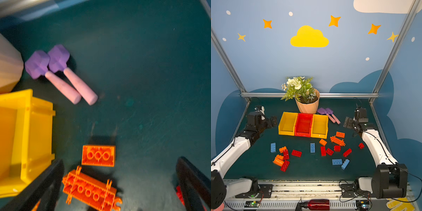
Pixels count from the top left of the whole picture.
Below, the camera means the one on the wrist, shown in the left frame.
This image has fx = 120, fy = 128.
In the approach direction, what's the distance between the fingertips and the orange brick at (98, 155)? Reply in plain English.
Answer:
Roughly 101 millimeters ahead of the tips.
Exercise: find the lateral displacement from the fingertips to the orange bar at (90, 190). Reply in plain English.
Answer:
It comes to 44 millimeters to the left.
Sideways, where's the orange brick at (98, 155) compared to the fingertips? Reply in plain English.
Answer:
From here, 32 millimeters to the left.
